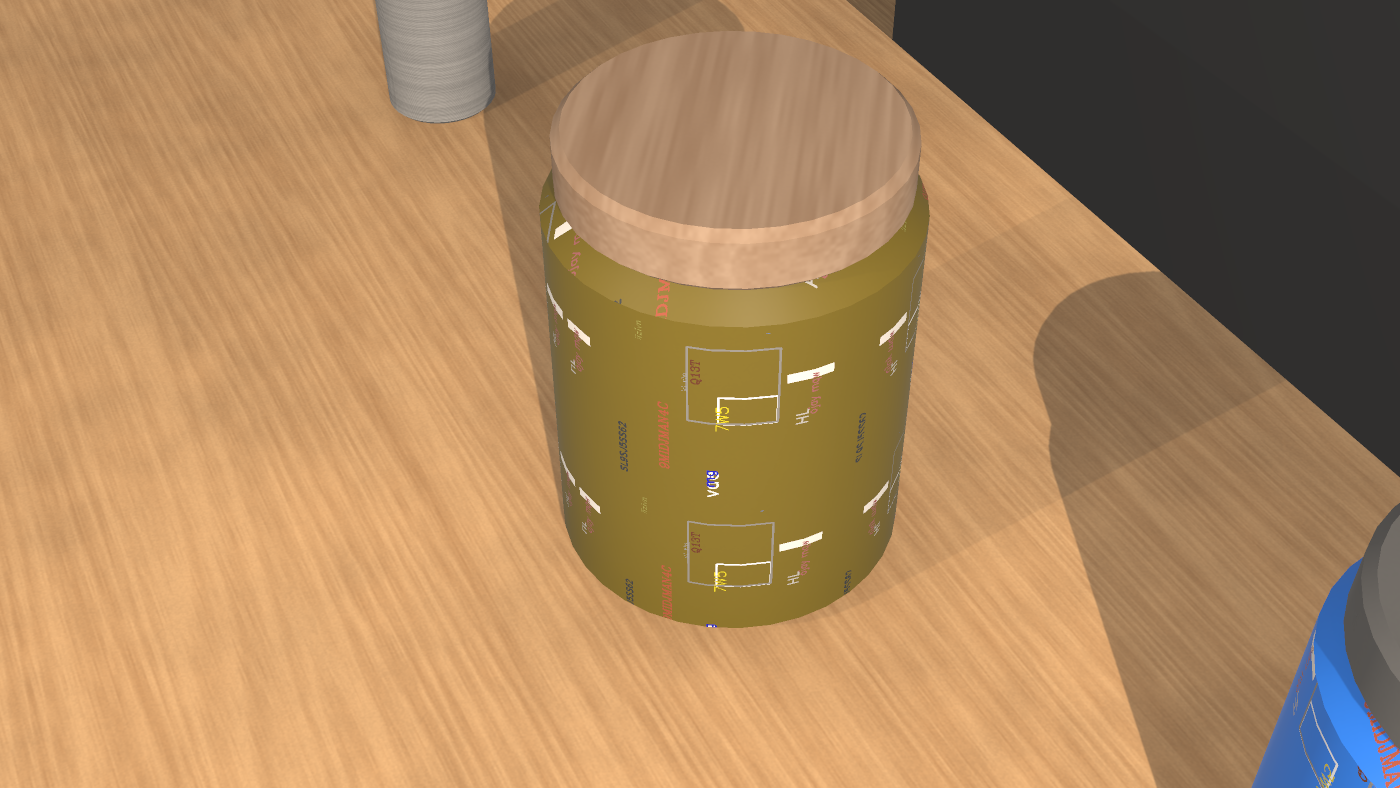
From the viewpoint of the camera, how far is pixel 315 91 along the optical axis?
570 millimetres

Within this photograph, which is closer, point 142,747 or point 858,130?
point 858,130

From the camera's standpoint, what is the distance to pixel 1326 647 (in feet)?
0.927

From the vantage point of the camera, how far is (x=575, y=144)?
0.338 meters

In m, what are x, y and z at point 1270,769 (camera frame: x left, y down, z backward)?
(-0.104, 0.069, -0.305)

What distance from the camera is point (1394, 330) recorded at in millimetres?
737

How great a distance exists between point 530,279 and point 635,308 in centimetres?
16.9

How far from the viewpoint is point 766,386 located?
1.111 feet

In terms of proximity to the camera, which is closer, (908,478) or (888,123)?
(888,123)

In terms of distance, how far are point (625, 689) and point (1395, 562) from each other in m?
0.177

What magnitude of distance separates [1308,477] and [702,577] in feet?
0.553

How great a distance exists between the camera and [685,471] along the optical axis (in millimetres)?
356

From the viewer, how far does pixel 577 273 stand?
0.339 meters

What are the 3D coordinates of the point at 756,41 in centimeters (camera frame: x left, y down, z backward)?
(-1.2, -7.8, -36.8)

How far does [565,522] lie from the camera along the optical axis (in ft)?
1.353

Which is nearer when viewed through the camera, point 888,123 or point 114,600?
point 888,123

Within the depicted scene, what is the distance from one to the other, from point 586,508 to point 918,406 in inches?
4.38

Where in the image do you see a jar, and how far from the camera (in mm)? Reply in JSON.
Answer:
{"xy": [732, 321], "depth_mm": 327}
